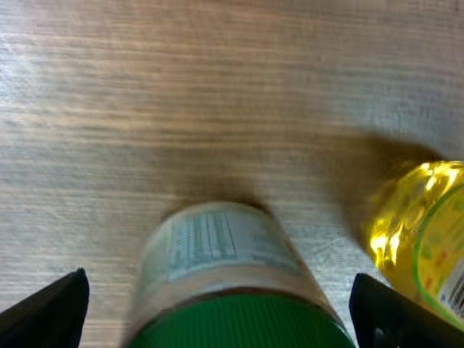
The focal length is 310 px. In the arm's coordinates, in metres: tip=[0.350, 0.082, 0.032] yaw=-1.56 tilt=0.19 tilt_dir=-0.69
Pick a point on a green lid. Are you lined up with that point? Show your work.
Green lid: pixel (240, 324)
Going straight down, the gripper lands at: (207, 226)
Offset right in the image ≈ 0.002 m
Offset up in the image ≈ 0.008 m (measured parallel to the ground, though from here the point appears below the landing spot)
Image right, in the arm's axes = (cos(yaw), sin(yaw)) = (cos(-1.56), sin(-1.56)) = (0.011, -1.000)
Image up, in the arm's axes = (-sin(yaw), cos(yaw)) = (1.000, 0.011)
Move = offset right × image right + offset up × image up = 0.002 × (0.011, -1.000) + 0.008 × (1.000, 0.011) = (0.008, -0.002) m
Target = tip + move = (0.350, 0.082) + (0.008, -0.002) = (0.358, 0.080) m
Length of the move = √(0.008² + (-0.002)²) = 0.008 m
Lined up (within 0.02 m)? 0.008 < 0.02, so yes
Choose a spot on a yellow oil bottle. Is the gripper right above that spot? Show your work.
Yellow oil bottle: pixel (454, 243)
Going straight down, the gripper lands at: (207, 226)
Offset right in the image ≈ 0.078 m
Offset up in the image ≈ 0.009 m (measured parallel to the ground, though from here the point appears below the landing spot)
Image right, in the arm's axes = (cos(yaw), sin(yaw)) = (cos(-1.56), sin(-1.56)) = (0.011, -1.000)
Image up, in the arm's axes = (-sin(yaw), cos(yaw)) = (1.000, 0.011)
Move = offset right × image right + offset up × image up = 0.078 × (0.011, -1.000) + 0.009 × (1.000, 0.011) = (0.010, -0.078) m
Target = tip + move = (0.350, 0.082) + (0.010, -0.078) = (0.360, 0.004) m
Length of the move = √(0.010² + (-0.078)²) = 0.079 m
Lined up (within 0.02 m)? 0.079 ≥ 0.02, so no
